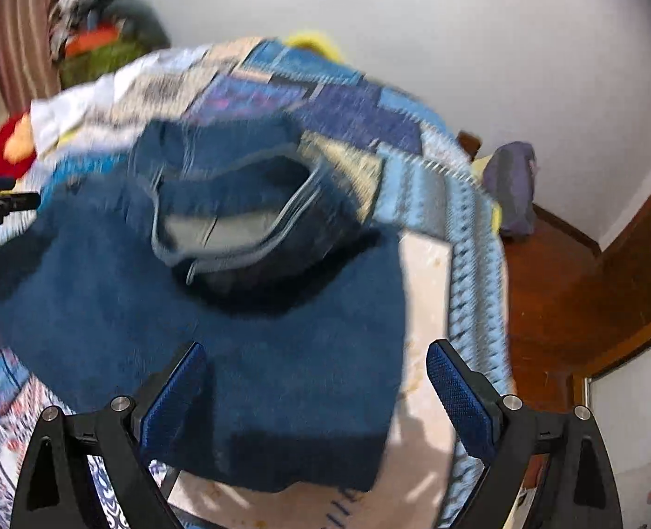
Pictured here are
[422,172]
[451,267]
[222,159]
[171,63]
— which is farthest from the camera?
[171,63]

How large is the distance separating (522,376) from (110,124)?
1.39 m

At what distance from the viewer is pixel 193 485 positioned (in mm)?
125

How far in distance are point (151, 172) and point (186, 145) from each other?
4.8 centimetres

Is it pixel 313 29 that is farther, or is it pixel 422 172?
pixel 313 29

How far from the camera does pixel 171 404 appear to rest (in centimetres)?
7.2

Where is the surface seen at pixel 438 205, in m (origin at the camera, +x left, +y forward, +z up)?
(-0.134, 0.316, 0.069)

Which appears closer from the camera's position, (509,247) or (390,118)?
(390,118)

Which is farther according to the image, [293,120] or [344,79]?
[344,79]

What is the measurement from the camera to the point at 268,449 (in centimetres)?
11.0

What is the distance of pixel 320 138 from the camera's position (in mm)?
340

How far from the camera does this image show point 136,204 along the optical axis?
209 millimetres

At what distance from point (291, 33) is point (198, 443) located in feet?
4.92

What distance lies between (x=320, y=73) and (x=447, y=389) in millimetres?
627

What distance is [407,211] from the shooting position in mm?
304

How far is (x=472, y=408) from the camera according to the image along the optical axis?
0.226 ft

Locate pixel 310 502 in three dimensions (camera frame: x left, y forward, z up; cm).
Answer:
(0.8, 12.9, -14.4)

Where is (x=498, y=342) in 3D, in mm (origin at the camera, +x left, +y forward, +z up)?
(-177, 248, -81)

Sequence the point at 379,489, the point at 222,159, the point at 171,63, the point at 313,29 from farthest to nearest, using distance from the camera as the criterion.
the point at 313,29, the point at 171,63, the point at 222,159, the point at 379,489

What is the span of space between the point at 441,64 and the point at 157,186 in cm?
130.8

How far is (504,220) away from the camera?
111.1cm

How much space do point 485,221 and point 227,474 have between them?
37.1 cm

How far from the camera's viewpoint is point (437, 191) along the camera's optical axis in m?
0.33
